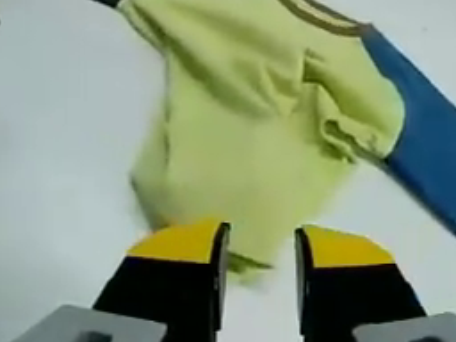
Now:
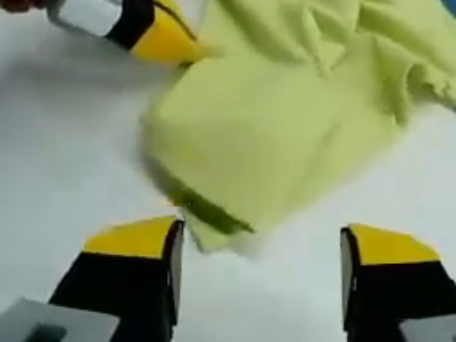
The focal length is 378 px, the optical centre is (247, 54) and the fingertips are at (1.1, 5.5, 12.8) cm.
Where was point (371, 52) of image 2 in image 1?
[313, 108]
